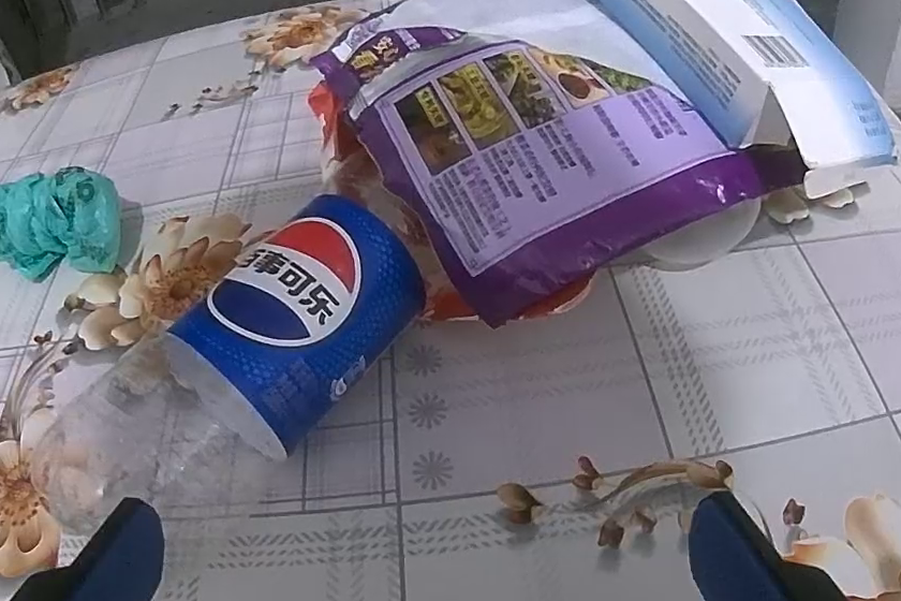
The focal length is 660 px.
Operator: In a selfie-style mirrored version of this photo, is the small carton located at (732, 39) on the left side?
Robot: yes
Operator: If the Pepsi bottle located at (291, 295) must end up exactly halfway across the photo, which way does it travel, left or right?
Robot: right
